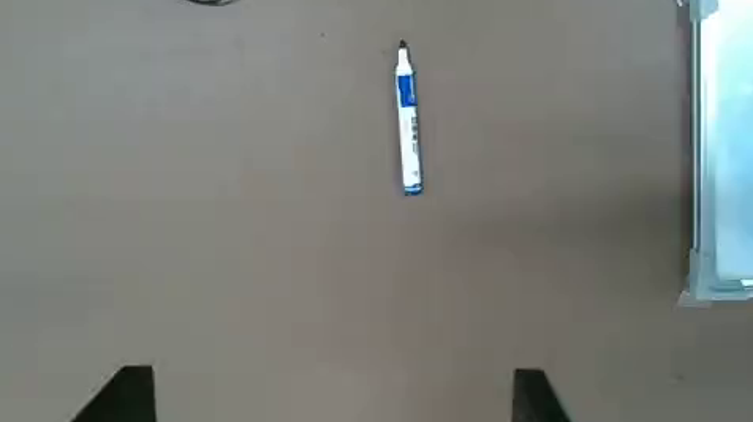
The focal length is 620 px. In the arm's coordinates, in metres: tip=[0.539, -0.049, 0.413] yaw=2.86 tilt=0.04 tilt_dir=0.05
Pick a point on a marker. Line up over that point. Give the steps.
Marker: at (410, 124)
Where the gripper would land: (384, 172)
Error right in the picture ≈ 0.023 m
Error up in the picture ≈ 0.044 m
Picture right, in the arm's axes = (cos(yaw), sin(yaw)) = (cos(2.86), sin(2.86)) = (-0.961, 0.278)
Picture up, in the arm's axes = (-sin(yaw), cos(yaw)) = (-0.278, -0.961)
Move = error right × picture right + error up × picture up = 0.023 × (-0.961, 0.278) + 0.044 × (-0.278, -0.961) = (-0.034, -0.036) m
Target = tip + move = (0.539, -0.049) + (-0.034, -0.036) = (0.505, -0.085) m
Distance to move = √((-0.034)² + (-0.036)²) = 0.050 m
Lined up before the move (within 0.02 m)? 0.050 ≥ 0.02, so no
